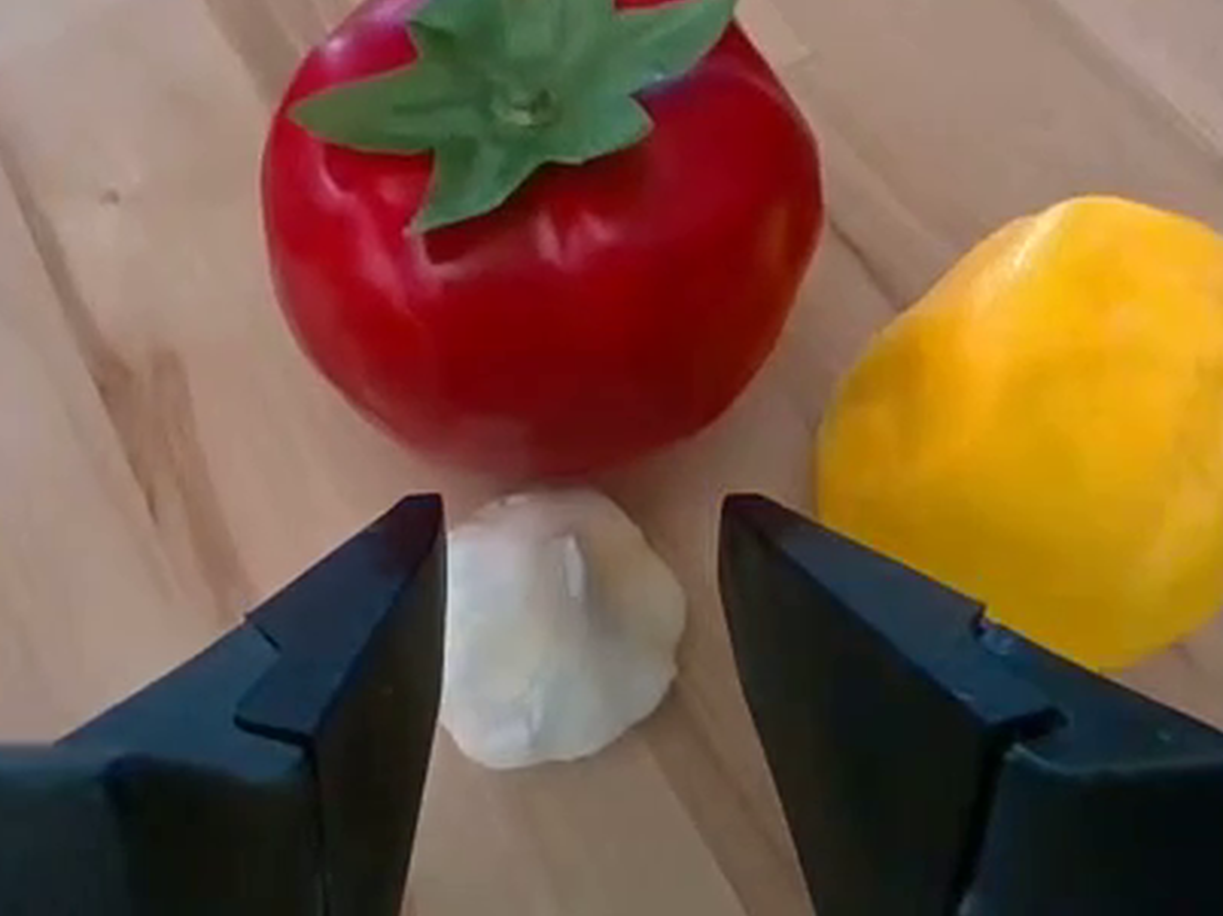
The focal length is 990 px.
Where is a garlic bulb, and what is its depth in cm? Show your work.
Position in the image: (567, 601)
Edge pixels: (562, 491), (562, 759)
Apparent size = 759 - 491 = 268 px
Physical size ≈ 3.3 cm
Distance = focal length × physical size / apparent size = 990 × 3.3 / 268 = 12.2 cm
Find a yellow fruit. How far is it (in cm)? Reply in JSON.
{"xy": [1069, 421], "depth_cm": 10.5}
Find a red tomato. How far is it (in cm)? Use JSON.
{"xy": [540, 333], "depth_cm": 10.1}
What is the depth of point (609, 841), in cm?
12.9
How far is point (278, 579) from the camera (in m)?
0.14
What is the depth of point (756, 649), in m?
0.10
